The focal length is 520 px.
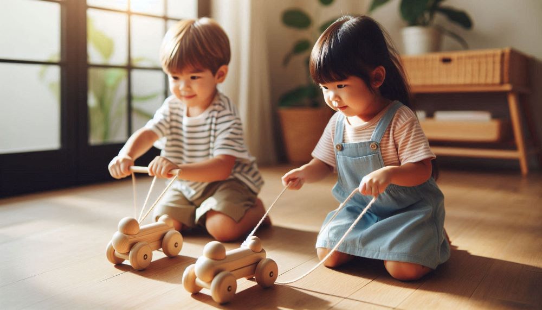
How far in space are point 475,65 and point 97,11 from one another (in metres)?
1.69

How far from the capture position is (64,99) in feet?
6.69

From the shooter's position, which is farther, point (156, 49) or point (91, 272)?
point (156, 49)

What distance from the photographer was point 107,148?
2.20 m

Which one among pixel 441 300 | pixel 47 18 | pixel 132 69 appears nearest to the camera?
pixel 441 300

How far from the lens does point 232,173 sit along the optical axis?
56.6 inches

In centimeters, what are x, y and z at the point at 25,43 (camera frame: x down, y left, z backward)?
(-42, 92, -198)

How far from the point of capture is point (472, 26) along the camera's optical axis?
272cm

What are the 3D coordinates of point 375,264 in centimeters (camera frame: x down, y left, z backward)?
(24, -23, -114)

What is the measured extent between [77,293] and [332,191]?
1.93ft

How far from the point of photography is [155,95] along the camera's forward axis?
8.29 feet

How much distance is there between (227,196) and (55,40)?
1146 millimetres

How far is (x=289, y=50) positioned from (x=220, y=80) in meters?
1.89

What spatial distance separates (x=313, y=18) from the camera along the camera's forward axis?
3.19m

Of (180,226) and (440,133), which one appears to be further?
(440,133)

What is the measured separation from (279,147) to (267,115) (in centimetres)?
46

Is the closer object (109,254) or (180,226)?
(109,254)

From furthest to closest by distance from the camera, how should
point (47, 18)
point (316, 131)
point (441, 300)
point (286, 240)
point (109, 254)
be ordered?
1. point (316, 131)
2. point (47, 18)
3. point (286, 240)
4. point (109, 254)
5. point (441, 300)

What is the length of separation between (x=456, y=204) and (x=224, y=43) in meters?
0.97

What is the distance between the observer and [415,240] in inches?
40.9

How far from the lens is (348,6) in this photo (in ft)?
9.86

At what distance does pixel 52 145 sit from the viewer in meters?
2.08

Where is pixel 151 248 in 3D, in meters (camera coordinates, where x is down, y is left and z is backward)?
(0.19, 0.25, -1.10)
